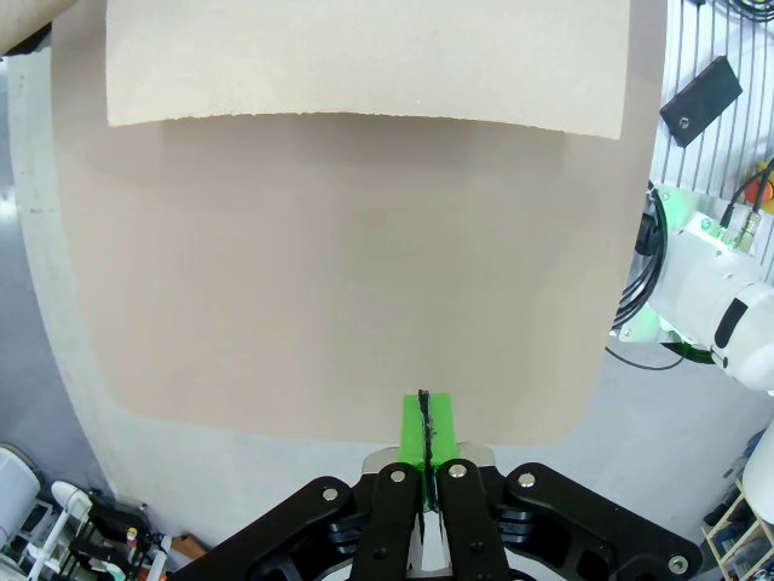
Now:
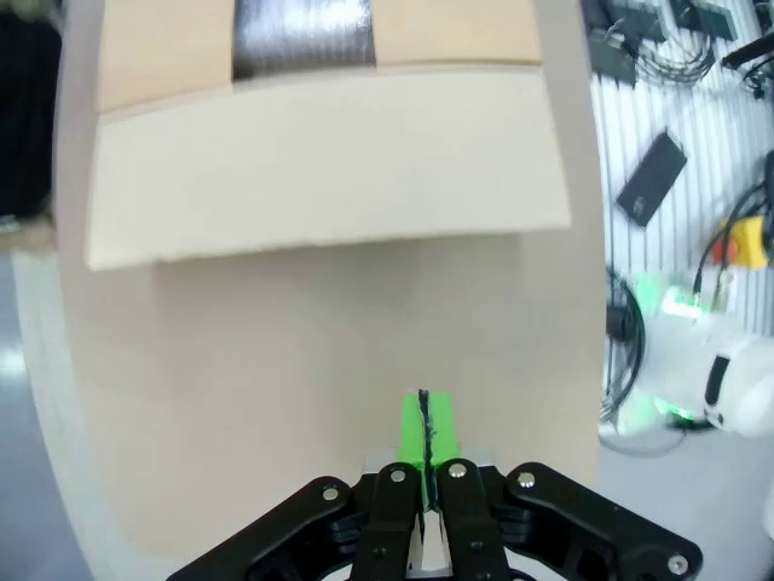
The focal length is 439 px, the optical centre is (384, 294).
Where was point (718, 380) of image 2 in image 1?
[732, 324]
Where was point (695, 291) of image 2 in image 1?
[723, 223]
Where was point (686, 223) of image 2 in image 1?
[726, 153]
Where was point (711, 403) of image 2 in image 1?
[720, 344]
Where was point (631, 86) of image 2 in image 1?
[700, 3]
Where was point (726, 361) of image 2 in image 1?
[744, 307]
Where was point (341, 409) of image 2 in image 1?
[353, 278]
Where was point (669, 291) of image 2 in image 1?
[697, 214]
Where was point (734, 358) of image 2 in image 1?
[753, 308]
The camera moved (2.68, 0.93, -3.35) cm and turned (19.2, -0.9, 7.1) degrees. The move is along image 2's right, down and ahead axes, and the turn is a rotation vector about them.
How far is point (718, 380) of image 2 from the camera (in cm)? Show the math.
In image 1: (732, 324)
Lens distortion: too large to triangulate
Depth by eye ≈ 37.7 cm
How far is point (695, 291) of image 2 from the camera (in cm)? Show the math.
In image 1: (723, 223)
Lens distortion: too large to triangulate
Depth by eye ≈ 51.6 cm
